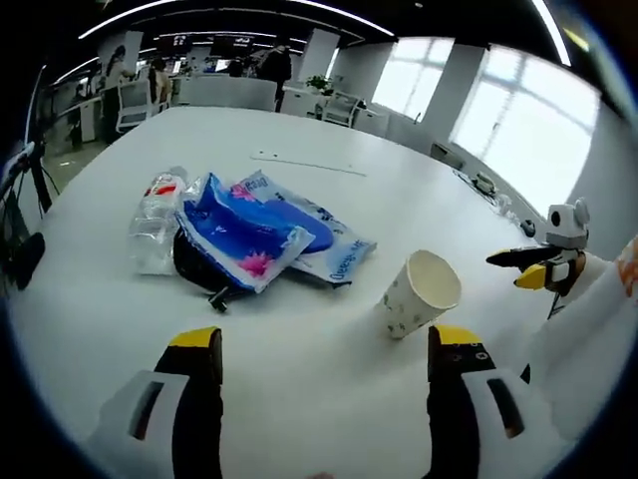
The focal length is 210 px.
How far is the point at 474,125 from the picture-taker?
1.897 m

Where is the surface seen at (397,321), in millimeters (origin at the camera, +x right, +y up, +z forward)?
(68, -80, 181)

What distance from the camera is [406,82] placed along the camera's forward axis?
289.1 cm

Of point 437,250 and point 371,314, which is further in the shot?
point 437,250

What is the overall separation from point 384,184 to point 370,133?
10.380 ft

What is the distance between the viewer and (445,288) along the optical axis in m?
0.187

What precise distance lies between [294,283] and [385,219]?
0.232 metres

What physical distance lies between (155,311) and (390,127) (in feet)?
5.276

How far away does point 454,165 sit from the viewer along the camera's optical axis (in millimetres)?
2015

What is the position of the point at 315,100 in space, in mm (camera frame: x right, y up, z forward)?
(-147, 2059, 2699)

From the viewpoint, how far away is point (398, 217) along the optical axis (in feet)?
1.331

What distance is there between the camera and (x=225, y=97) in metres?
0.797

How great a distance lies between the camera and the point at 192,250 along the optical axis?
0.583 ft

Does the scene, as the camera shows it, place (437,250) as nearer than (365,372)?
No

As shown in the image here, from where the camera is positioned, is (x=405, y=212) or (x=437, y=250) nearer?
(x=437, y=250)

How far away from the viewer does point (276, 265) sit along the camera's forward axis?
18.2 cm

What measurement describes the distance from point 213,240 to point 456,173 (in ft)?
4.847

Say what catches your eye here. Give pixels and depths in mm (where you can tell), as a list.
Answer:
- paper cup (420, 292)
- packets (262, 231): 194 mm
